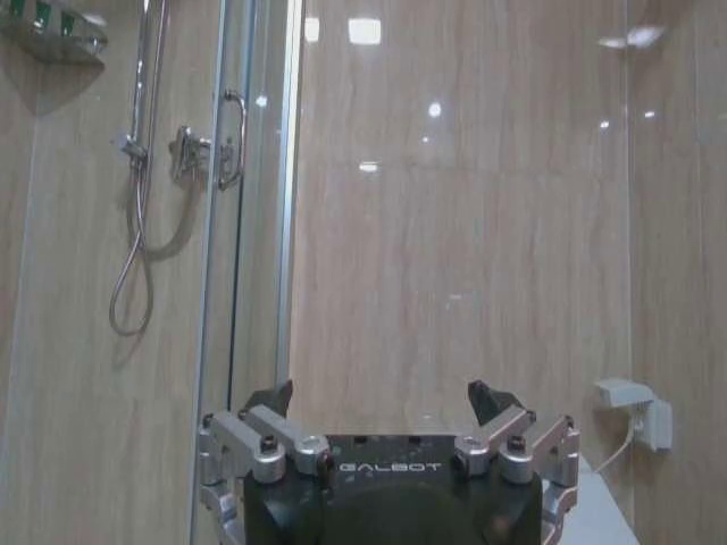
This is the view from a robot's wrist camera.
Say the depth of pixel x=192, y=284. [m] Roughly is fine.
1.12
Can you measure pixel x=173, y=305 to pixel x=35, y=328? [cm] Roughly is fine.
43
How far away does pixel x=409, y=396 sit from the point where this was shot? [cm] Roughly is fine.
112
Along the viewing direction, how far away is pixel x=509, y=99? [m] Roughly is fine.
1.17
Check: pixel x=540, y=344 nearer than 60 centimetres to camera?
no
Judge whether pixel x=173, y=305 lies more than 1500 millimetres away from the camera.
no
